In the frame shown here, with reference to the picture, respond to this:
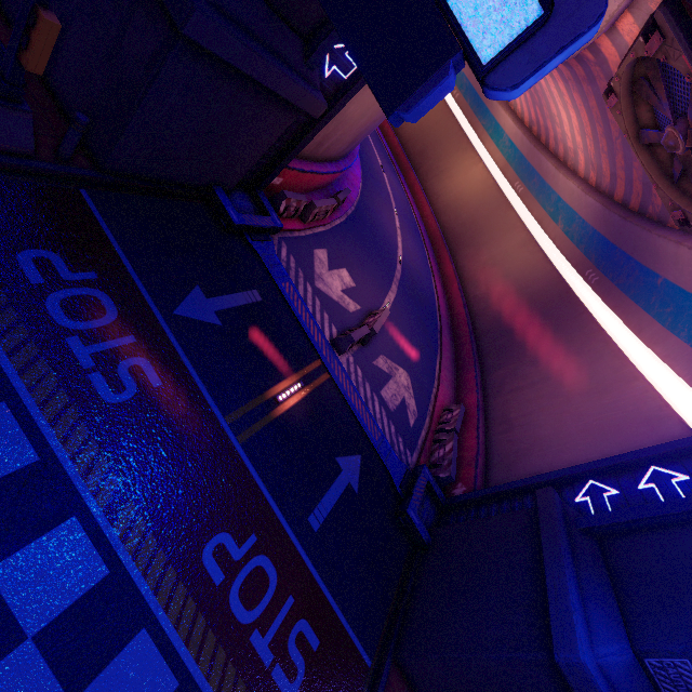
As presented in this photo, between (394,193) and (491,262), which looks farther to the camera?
(394,193)

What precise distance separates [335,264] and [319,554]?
11.1 meters

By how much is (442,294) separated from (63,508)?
27.2 m

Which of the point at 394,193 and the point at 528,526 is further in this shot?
the point at 394,193

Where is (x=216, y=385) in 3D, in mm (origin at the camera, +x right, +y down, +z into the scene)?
(-2798, 855, 7492)

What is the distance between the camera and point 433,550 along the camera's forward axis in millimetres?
9977

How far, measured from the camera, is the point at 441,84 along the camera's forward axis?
303 centimetres

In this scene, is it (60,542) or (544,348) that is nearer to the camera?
(60,542)

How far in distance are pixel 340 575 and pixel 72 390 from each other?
6.50 metres

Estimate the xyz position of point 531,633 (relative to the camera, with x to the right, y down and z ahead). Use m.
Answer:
(3.49, 5.40, 6.50)

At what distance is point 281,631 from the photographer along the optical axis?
6.19 m

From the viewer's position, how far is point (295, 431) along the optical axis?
8.69 metres

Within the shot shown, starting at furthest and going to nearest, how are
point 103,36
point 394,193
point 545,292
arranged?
1. point 394,193
2. point 545,292
3. point 103,36

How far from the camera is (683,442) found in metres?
8.81

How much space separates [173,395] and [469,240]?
31406 mm

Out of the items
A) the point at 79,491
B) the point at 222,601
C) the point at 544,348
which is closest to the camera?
the point at 79,491

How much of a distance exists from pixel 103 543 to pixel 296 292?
8.26m

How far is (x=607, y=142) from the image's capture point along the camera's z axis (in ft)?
57.2

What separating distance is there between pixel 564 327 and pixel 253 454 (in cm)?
1855

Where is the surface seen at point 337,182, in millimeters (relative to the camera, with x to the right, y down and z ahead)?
(-474, -9572, 20219)

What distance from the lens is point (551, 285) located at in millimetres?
22531

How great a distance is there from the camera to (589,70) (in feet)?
47.6

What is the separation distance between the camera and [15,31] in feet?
16.6
